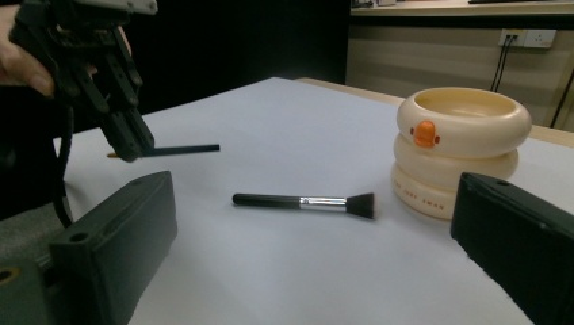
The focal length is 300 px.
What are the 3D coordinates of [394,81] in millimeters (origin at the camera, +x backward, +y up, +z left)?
(-1662, 449, -612)

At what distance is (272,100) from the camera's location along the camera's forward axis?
0.602 metres

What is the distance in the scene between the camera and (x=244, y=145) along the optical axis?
436mm

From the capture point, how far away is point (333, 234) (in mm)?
265

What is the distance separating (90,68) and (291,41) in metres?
1.017

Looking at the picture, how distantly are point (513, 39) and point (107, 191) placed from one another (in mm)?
1518

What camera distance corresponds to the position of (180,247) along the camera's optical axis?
267 mm

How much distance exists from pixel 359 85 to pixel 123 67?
1.746 m

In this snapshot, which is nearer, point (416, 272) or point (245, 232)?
point (416, 272)

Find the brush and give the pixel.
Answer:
(302, 202)

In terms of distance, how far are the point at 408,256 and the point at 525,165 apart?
0.213m

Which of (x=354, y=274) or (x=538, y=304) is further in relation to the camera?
(x=354, y=274)

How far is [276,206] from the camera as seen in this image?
0.988ft

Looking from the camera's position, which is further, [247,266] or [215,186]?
[215,186]

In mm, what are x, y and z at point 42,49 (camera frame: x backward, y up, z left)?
(-209, 80, 175)

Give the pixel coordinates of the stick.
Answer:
[183,150]

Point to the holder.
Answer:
(462, 150)

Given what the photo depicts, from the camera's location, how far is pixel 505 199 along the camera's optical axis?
7.0 centimetres

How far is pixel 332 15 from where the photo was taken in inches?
50.75

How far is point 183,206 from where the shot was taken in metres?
0.319
